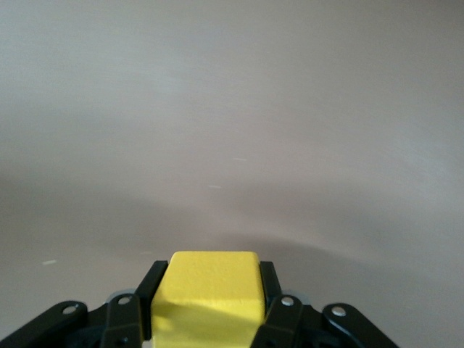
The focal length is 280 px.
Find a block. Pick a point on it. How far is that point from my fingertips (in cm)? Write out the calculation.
Where the fingertips would meet: at (215, 277), depth ≈ 16.4 cm
Block: at (208, 304), depth ≈ 11.5 cm
Forward = object depth − fingertip depth = 11.5 − 16.4 = -4.9 cm
Right of the fingertips ≈ 0.0 cm
Down from the fingertips ≈ -0.7 cm
Total distance = √(forward² + right² + down²) = √((-4.9)² + 0.0² + (-0.7)²) = 4.9 cm
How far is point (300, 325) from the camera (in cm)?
10.1
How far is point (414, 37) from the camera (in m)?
0.232
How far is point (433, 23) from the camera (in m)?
0.229
